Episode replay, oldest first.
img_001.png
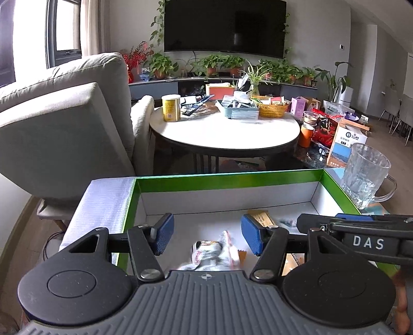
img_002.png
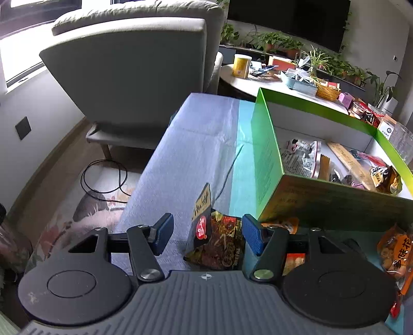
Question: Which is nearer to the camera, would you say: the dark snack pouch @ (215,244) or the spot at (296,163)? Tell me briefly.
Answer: The dark snack pouch @ (215,244) is in front.

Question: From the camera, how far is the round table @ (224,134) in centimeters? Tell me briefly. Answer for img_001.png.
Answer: 74.3 centimetres.

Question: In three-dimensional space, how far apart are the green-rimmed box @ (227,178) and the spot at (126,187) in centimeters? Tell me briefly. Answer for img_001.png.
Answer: Estimated: 18.6 centimetres.

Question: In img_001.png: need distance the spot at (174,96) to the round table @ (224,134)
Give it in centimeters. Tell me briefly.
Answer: Straight line: 29.7 centimetres.

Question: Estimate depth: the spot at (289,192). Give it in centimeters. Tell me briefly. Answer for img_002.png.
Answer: I'd say 14.8 centimetres.

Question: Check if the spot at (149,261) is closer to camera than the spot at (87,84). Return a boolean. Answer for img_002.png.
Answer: True

